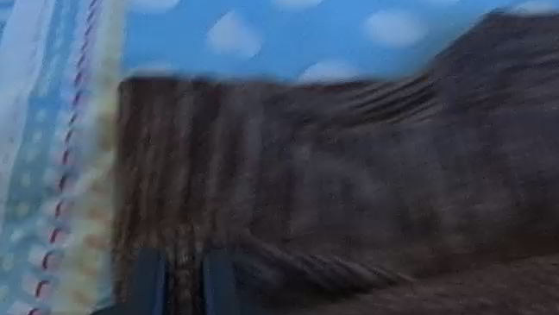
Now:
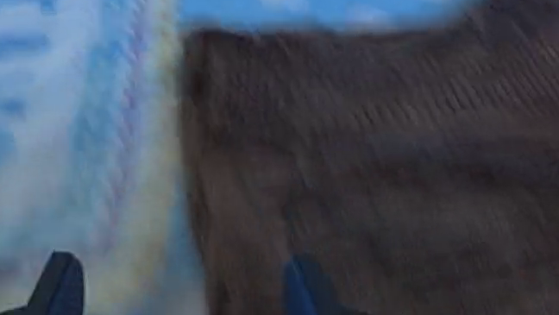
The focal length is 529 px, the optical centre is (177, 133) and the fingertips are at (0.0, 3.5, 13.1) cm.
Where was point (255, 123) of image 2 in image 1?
[188, 193]
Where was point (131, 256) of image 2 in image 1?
out of view
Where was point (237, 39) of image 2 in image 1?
[171, 88]
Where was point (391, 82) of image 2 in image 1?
[337, 147]
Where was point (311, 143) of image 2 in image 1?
[243, 220]
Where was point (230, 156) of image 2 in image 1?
[158, 231]
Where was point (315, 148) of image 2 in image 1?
[246, 226]
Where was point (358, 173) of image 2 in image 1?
[294, 253]
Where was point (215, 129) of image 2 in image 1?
[145, 199]
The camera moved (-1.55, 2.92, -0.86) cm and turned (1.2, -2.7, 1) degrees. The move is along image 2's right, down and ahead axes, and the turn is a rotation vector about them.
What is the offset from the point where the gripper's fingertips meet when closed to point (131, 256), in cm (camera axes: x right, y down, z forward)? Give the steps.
In image 1: out of view, so can't triangulate
Depth ≈ 16.8 cm
Right of the camera = (x - centre x) × depth / focal length = (131 - 177) × 16.8 / 529 = -1.5 cm
Down from the camera = (y - centre y) × depth / focal length = (256 - 133) × 16.8 / 529 = 3.9 cm
From the fingertips = (right, down, depth) - fingertips = (-1.5, 3.9, 16.8) - (0.0, 3.5, 13.1) = (-1.5, 0.4, 3.7) cm
Between the fingers? no
